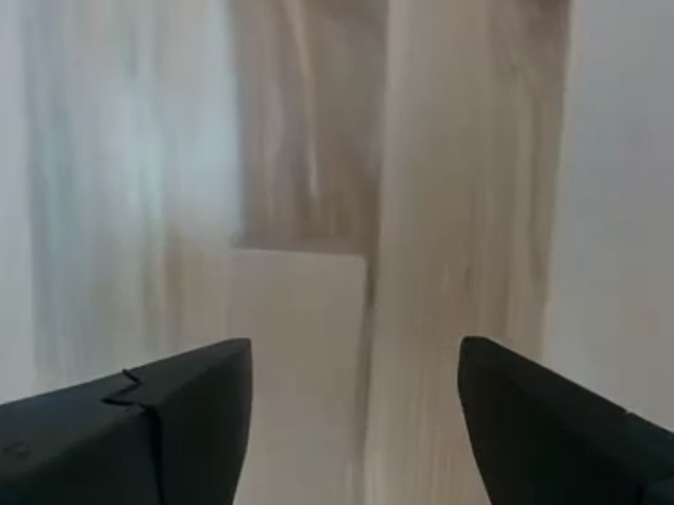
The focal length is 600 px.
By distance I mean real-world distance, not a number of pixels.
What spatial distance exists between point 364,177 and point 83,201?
0.070 m

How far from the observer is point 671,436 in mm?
70

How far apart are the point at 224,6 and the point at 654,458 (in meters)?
0.127

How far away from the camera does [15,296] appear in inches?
5.74

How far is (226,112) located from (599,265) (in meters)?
0.100

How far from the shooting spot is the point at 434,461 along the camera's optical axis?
0.157m

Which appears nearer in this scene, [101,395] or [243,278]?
[101,395]

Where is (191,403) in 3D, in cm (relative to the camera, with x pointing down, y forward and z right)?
(2.0, 7.7, -1.9)

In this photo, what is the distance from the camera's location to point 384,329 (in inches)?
5.99

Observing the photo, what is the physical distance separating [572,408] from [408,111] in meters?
0.089

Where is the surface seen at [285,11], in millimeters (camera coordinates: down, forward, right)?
(-57, 142, -13)

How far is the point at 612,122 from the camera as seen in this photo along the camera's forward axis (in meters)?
0.150

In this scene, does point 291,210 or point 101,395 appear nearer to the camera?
point 101,395

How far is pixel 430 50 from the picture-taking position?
0.477 ft

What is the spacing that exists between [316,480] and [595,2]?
13.8cm

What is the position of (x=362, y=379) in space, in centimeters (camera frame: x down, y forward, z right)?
(3.3, 15.3, 0.6)

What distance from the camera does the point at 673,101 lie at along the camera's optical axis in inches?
5.91

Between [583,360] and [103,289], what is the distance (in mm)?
124

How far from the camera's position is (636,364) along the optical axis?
15.7 centimetres

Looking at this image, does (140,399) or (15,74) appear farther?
(15,74)

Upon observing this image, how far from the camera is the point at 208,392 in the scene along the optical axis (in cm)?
8.2
